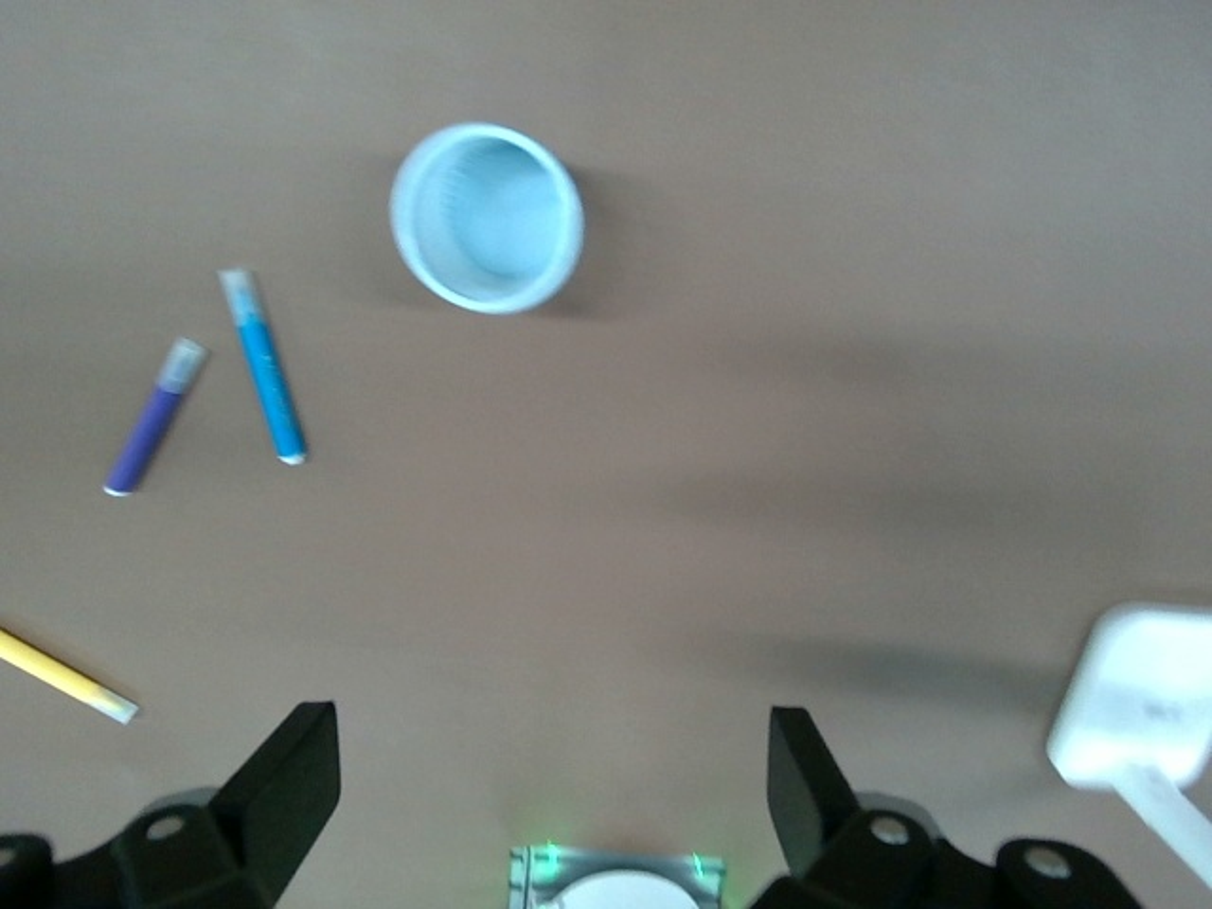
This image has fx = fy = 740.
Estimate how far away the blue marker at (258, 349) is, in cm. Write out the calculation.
Physical span ≈ 13.3 cm
Opposite edges: (233, 269), (295, 462)
Span in the image = √((295 − 233)² + (462 − 269)²) = 203 px
Depth = focal length × physical span ÷ span in the image = 740 × 13.3 ÷ 203 = 48.5 cm
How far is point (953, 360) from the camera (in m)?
0.492
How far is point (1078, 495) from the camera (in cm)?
52.9
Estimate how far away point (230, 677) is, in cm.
59.0
